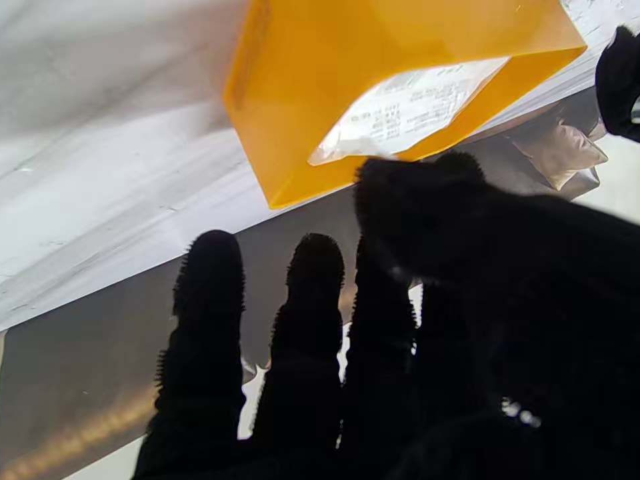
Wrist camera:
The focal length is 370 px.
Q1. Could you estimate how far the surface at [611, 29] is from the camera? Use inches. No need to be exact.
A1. It's about 15 inches away.

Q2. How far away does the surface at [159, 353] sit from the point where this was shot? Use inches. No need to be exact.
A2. About 18 inches.

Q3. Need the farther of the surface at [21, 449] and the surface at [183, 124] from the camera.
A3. The surface at [21, 449], by depth.

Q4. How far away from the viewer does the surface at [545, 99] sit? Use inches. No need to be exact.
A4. It's roughly 25 inches from the lens.

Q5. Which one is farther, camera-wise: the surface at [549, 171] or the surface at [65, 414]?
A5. That's the surface at [549, 171].

